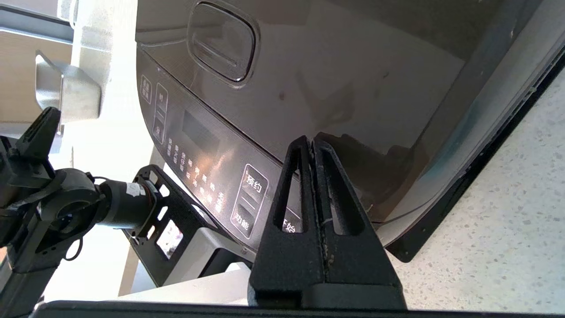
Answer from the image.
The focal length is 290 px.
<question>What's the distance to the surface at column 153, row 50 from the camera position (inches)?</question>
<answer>8.2 inches</answer>
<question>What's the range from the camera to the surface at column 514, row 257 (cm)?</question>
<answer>24.6 centimeters</answer>
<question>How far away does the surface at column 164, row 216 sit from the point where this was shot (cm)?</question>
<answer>52.6 centimeters</answer>
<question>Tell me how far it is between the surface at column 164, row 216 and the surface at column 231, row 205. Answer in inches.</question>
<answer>16.2 inches</answer>
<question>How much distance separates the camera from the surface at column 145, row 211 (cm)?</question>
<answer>52.2 centimeters</answer>
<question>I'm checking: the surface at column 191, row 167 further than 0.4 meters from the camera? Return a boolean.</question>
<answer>False</answer>
